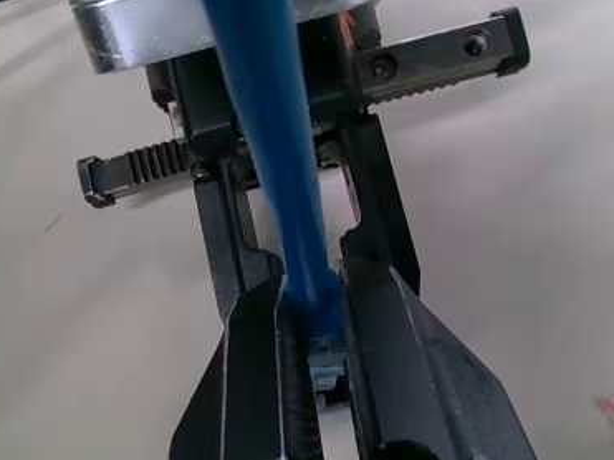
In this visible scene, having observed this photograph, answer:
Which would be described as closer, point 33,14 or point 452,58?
point 452,58

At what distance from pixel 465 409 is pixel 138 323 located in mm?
138

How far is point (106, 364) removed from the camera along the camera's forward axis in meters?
0.185

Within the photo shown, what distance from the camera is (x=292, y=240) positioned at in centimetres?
7.6

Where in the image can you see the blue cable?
(255, 96)

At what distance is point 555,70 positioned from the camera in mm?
213

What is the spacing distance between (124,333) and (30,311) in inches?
1.30

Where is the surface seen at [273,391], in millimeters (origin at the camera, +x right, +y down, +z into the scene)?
(-4, 18, 71)

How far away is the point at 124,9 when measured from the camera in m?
0.091

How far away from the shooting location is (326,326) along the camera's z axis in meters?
0.087

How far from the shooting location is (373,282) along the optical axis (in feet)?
0.281

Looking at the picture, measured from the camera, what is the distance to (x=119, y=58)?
93 mm

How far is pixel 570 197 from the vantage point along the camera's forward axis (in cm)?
18.9

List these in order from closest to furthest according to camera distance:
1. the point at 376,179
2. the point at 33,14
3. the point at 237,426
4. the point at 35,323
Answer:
the point at 237,426 → the point at 376,179 → the point at 35,323 → the point at 33,14

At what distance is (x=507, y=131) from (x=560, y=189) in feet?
0.077

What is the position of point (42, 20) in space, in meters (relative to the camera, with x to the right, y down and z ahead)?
(-0.106, -0.084, 0.258)

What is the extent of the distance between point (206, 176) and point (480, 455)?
10.2 cm

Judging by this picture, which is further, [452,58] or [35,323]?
[35,323]
